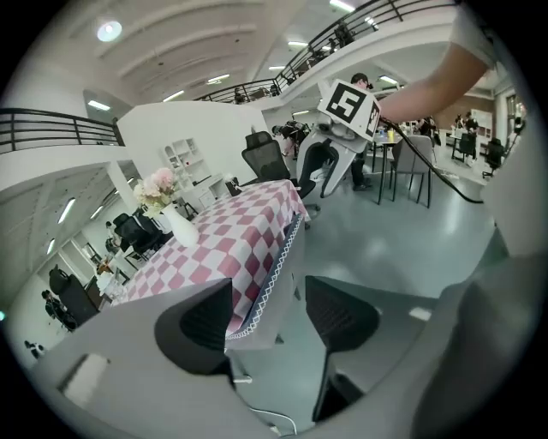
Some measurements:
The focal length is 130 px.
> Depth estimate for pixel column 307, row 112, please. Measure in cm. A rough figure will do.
Roughly 438 cm.
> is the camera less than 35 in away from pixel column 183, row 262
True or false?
True.
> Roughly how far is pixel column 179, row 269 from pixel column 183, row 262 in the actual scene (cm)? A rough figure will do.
Roughly 3 cm.
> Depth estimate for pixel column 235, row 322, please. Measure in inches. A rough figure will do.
Roughly 15 in.
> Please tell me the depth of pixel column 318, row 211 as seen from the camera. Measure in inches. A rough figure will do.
Roughly 66 in.
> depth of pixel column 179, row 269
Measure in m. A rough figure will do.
Roughly 0.41 m.
